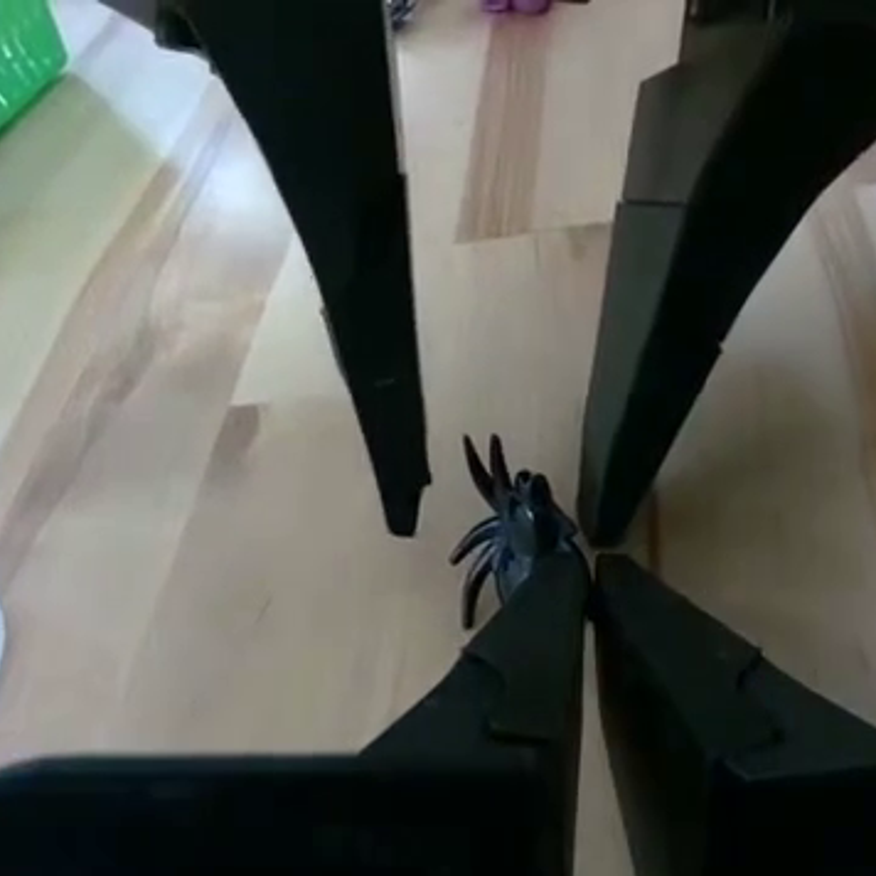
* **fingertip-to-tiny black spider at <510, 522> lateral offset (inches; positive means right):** -0.4
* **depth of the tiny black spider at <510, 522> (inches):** 4.9
